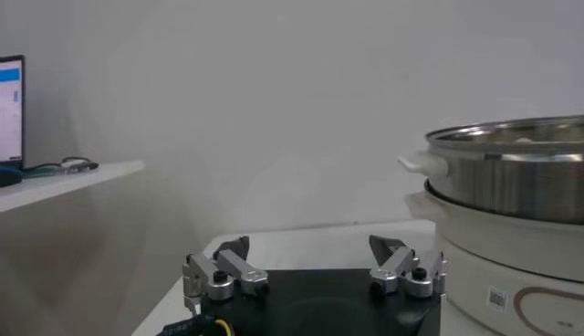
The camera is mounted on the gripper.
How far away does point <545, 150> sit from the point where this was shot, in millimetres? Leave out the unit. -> 258
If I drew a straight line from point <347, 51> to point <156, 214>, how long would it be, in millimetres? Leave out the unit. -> 603
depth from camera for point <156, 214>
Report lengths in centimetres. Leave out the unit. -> 76
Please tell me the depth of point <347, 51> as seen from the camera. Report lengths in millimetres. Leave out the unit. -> 647
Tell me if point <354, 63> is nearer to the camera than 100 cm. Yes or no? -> Yes
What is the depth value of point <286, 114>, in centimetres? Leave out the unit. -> 68
